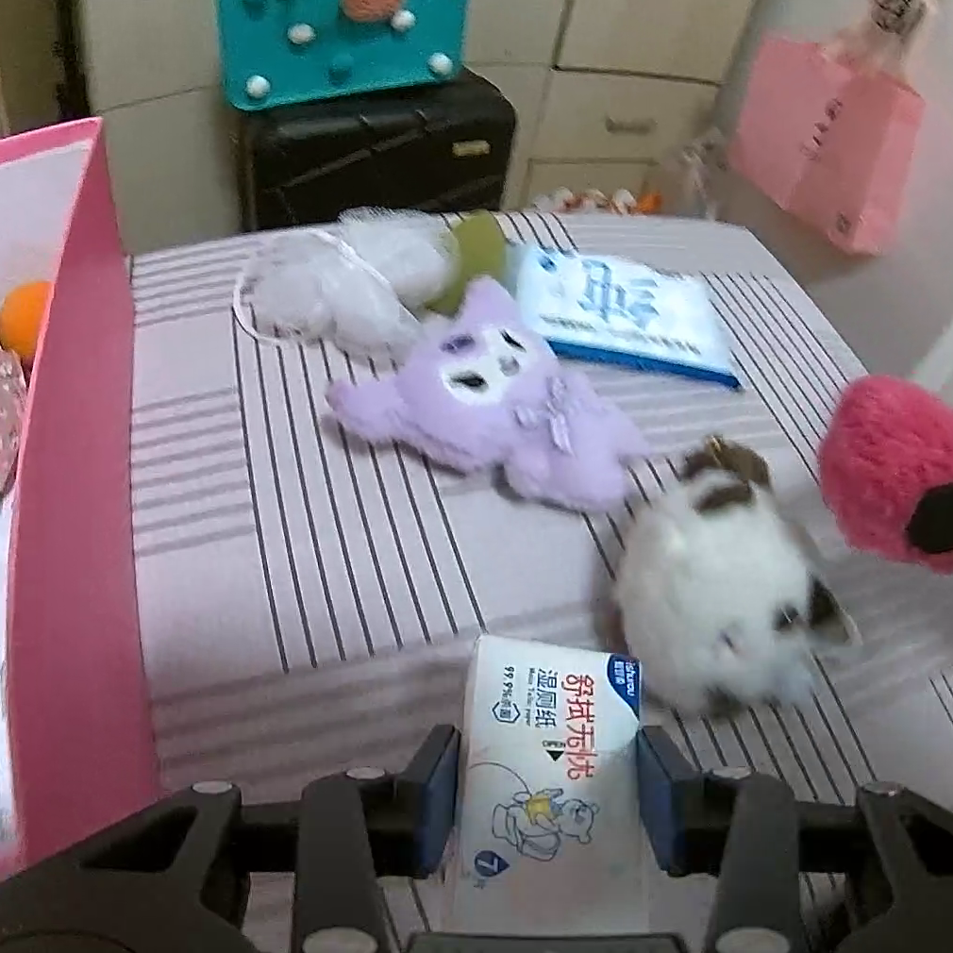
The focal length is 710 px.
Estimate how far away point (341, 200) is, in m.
0.770
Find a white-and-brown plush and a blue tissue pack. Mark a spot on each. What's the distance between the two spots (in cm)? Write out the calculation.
White-and-brown plush: at (723, 600), depth ~ 20.1 cm
Blue tissue pack: at (619, 312), depth ~ 33.7 cm
Offset in the image plane ~ 14.1 cm
Depth offset = 33.7 - 20.1 = 13.6 cm
Straight-line distance = sqrt(offset in the image plane**2 + depth offset**2) = sqrt(14.1**2 + 13.6**2) = 19.6 cm
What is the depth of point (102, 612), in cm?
17.6
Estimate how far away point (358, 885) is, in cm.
7.2
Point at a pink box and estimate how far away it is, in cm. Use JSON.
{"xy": [72, 487], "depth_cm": 16.1}
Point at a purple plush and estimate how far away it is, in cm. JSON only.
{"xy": [496, 402], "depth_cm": 26.0}
